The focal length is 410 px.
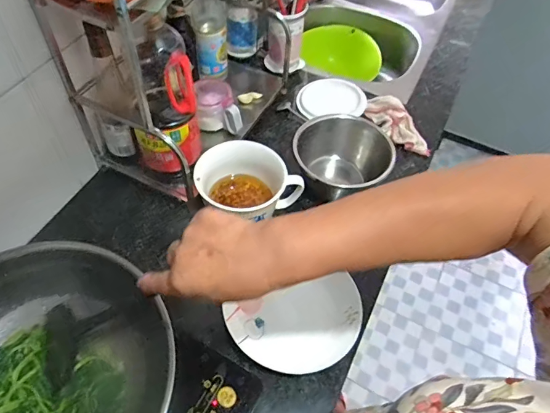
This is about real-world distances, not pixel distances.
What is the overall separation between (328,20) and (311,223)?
98.9cm

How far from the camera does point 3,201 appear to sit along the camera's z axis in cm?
59.1

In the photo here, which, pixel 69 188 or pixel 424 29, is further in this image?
pixel 424 29

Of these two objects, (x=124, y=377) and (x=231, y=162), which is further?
(x=231, y=162)

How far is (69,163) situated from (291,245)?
0.516 metres

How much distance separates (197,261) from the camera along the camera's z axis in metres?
0.345

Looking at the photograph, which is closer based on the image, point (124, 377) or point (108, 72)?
point (124, 377)

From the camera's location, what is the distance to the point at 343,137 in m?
0.775

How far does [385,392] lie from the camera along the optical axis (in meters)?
1.366

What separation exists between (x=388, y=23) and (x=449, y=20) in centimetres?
15.4

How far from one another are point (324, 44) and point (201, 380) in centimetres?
98.5

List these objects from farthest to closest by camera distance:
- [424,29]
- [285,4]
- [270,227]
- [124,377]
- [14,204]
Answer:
[424,29], [285,4], [14,204], [124,377], [270,227]

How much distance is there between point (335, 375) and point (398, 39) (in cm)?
88.6

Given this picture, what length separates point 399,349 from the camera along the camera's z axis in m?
1.435

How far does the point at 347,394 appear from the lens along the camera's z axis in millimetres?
1331

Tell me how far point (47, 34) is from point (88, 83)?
0.097 m

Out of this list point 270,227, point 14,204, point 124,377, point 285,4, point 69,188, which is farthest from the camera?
point 285,4

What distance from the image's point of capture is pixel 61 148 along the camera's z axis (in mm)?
652

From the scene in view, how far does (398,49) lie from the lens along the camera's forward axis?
112.9 centimetres

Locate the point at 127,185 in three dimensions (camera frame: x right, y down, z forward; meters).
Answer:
(-0.283, -0.040, 0.759)

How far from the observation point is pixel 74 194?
0.704 m

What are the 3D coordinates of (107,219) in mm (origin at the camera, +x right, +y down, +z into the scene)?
(-312, 25, 730)

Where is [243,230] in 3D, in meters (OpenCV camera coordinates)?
(-0.027, 0.021, 0.339)
